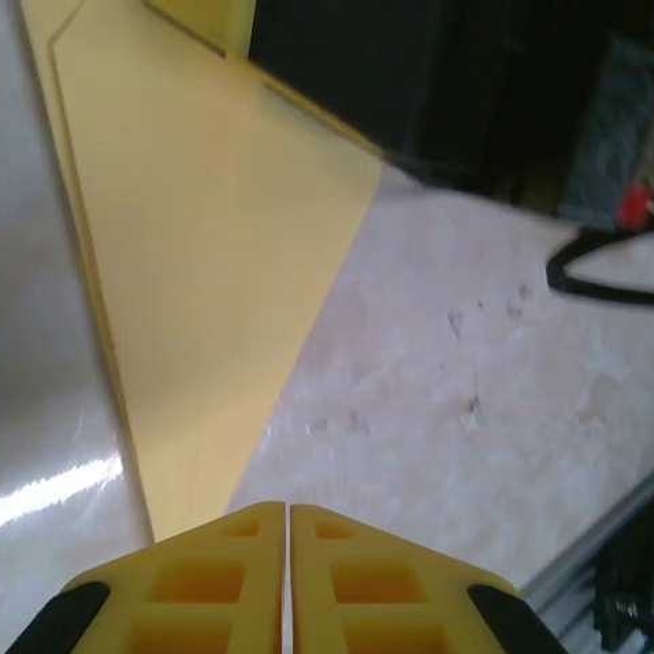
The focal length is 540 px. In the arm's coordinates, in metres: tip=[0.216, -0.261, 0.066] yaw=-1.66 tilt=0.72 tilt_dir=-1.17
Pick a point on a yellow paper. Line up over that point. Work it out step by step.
Yellow paper: pixel (219, 204)
Where the gripper would land: (158, 444)
Offset right in the picture ~ 0.017 m
Offset up in the picture ~ 0.060 m
Picture right, in the arm's axes = (cos(yaw), sin(yaw)) = (cos(-1.66), sin(-1.66)) = (-0.089, -0.996)
Picture up, in the arm's axes = (-sin(yaw), cos(yaw)) = (0.996, -0.089)
Move = offset right * picture right + offset up * picture up = 0.017 * (-0.089, -0.996) + 0.060 * (0.996, -0.089) = (0.058, -0.022) m
Target = tip + move = (0.216, -0.261) + (0.058, -0.022) = (0.274, -0.283) m
Length of the move = sqrt(0.058**2 + (-0.022)**2) = 0.062 m
Lined up already (within 0.02 m)? 0.062 >= 0.02, so no
